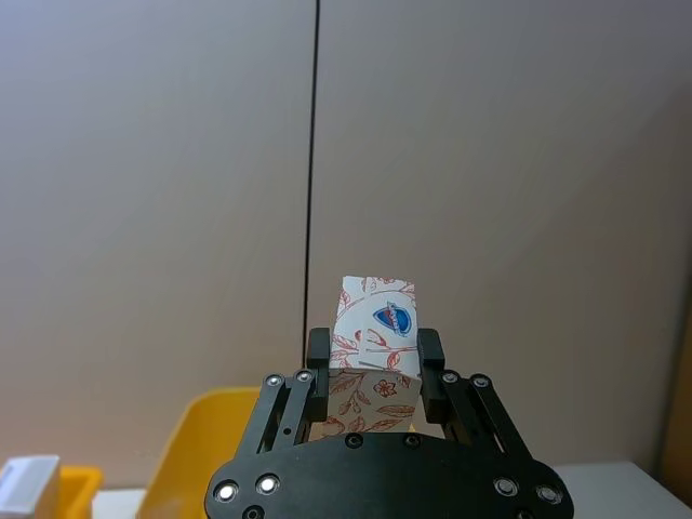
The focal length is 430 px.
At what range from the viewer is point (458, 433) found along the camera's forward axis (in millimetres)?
141

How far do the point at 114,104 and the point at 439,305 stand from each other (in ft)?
1.212

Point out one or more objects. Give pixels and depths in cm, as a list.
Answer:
- tall yellow bin (199, 455): 40.0 cm
- blue emblem (394, 319): 17.7 cm

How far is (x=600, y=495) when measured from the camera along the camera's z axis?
1.561ft

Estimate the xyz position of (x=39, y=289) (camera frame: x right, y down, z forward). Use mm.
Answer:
(-291, 28, 397)

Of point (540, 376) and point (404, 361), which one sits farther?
point (540, 376)

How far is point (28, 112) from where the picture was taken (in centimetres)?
36.8

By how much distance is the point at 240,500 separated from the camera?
4.20 inches

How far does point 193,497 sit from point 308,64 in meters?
0.408

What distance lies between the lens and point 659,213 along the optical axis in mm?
472

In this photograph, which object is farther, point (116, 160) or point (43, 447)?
point (43, 447)

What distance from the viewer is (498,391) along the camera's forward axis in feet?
1.596

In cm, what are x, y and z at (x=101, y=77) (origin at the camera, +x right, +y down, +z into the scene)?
(-21.8, -16.1, 37.2)

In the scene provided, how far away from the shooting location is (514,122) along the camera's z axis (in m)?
0.431

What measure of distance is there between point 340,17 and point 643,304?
459 millimetres

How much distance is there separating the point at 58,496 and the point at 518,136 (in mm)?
521

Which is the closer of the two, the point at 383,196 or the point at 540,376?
the point at 383,196

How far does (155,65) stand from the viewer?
0.376 m
